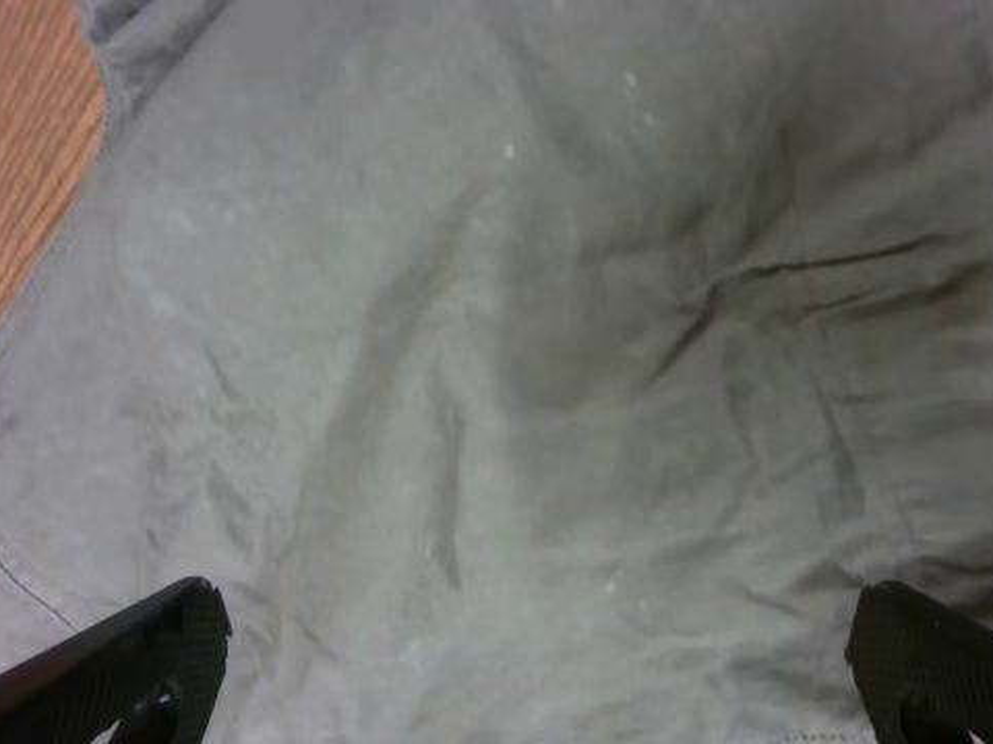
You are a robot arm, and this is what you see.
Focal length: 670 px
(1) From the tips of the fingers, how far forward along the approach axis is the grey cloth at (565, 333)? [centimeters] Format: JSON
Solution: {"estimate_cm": 11.8}
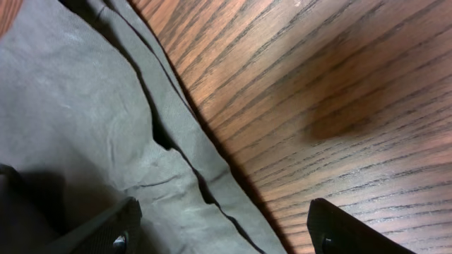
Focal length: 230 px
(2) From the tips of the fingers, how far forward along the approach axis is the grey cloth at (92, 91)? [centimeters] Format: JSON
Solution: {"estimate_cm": 9.2}
